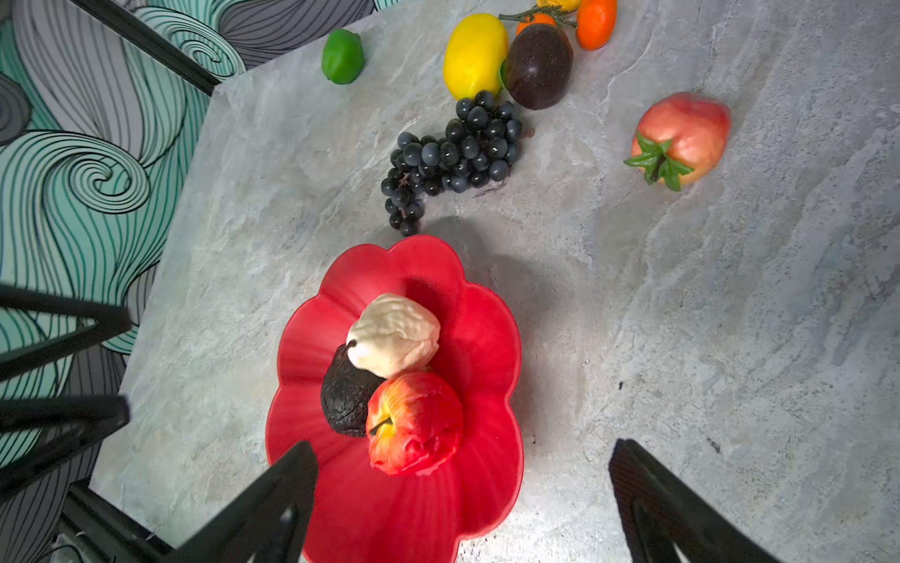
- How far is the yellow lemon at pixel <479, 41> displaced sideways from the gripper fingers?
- Roughly 1.8 centimetres to the right.
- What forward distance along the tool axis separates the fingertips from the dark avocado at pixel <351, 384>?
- About 14.0 centimetres.
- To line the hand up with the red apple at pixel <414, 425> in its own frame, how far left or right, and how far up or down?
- To center the red apple at pixel <414, 425> on the tool axis, the gripper moves 3.2 centimetres to the left and 9.4 centimetres down.
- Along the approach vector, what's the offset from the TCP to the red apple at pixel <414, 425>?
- Approximately 9.0 centimetres.
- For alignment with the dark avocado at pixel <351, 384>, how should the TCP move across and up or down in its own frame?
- It's 9.3 centimetres to the left and 10.7 centimetres down in the gripper's frame.
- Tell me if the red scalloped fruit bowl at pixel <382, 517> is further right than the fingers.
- no
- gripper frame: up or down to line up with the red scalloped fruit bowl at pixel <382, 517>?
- It's down in the gripper's frame.
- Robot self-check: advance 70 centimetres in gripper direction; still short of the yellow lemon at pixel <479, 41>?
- no
